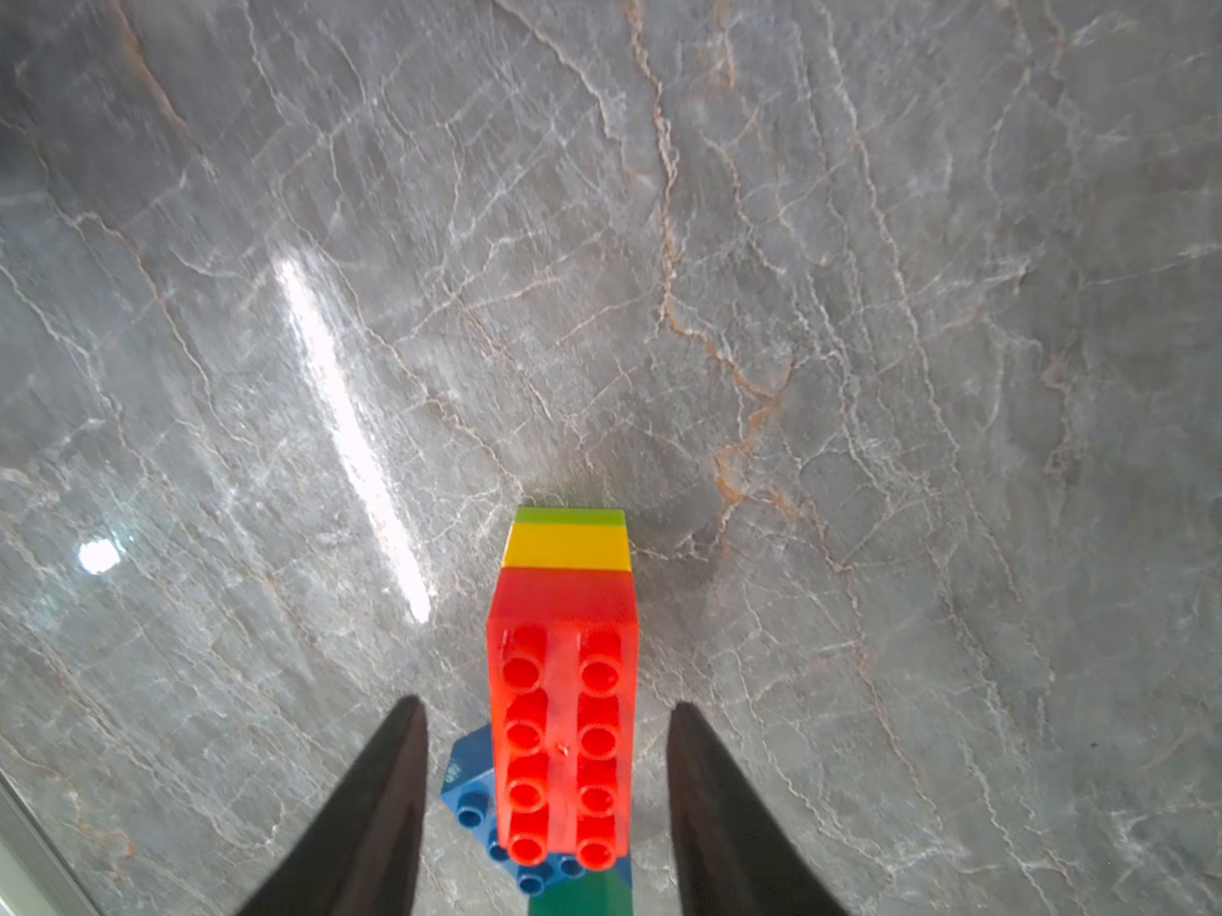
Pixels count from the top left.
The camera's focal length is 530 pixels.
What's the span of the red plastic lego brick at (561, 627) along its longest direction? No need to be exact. 63 mm
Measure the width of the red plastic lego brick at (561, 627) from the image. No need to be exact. 31 mm
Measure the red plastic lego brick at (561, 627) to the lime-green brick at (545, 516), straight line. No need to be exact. 42 mm
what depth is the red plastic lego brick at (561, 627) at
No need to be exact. 109 mm
